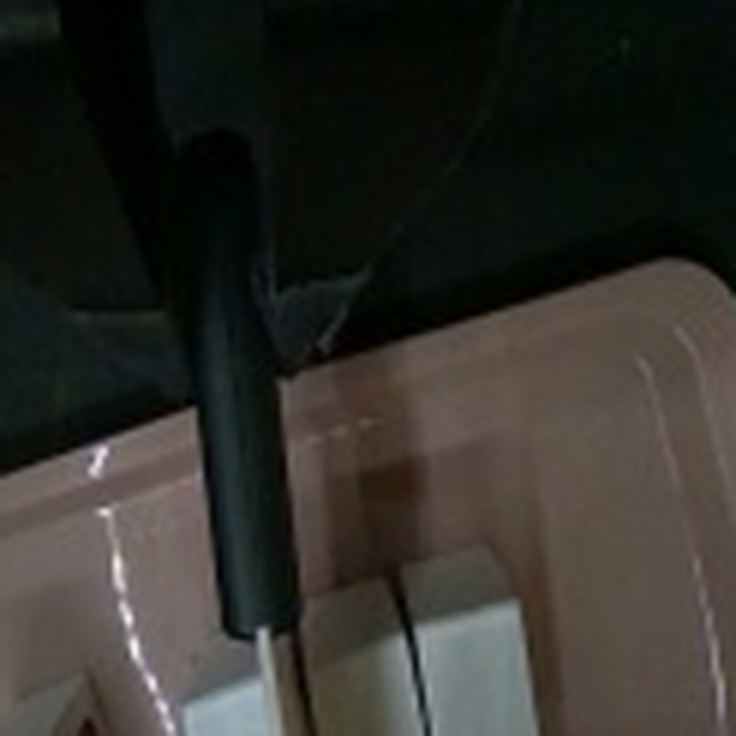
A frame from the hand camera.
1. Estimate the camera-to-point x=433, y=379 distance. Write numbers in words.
twenty-two centimetres
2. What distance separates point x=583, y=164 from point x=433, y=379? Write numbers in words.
five centimetres
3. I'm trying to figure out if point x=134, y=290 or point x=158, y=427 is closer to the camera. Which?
point x=134, y=290
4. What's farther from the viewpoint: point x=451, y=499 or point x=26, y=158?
point x=451, y=499
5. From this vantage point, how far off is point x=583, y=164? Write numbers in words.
twenty-two centimetres
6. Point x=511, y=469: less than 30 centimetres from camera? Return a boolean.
true
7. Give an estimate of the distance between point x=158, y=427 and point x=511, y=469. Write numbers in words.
eight centimetres
